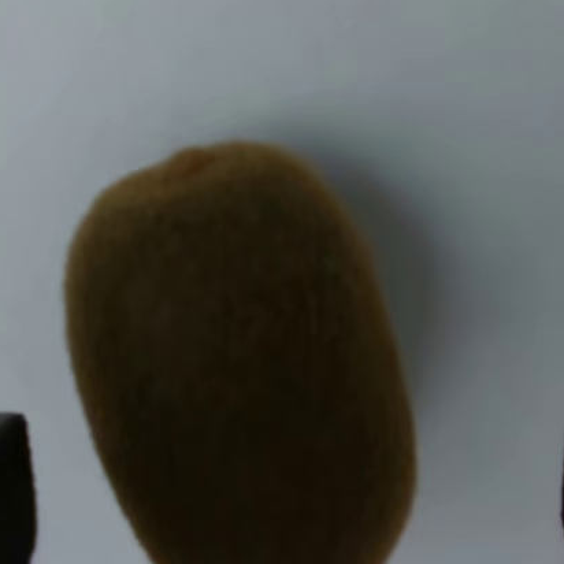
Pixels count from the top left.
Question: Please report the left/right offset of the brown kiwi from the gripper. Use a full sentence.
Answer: The lateral shift required before the jaws line up with the brown kiwi is 0.7 centimeters left.

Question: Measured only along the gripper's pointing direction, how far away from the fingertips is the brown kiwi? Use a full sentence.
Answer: The gripper's remaining advance to be level with the brown kiwi is 0.8 centimeters.

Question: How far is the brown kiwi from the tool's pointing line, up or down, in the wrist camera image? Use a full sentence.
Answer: According to the wrist camera, the brown kiwi sits relative to the claw's center line at 0.6 centimeters up.

